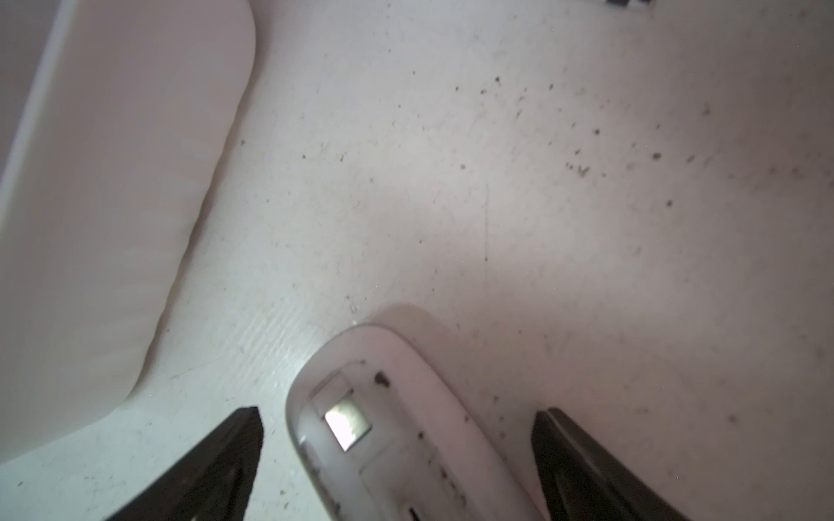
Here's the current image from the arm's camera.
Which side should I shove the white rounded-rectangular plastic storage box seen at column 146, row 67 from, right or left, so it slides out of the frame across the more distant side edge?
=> Left
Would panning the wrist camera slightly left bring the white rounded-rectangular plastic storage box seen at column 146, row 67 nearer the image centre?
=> Yes
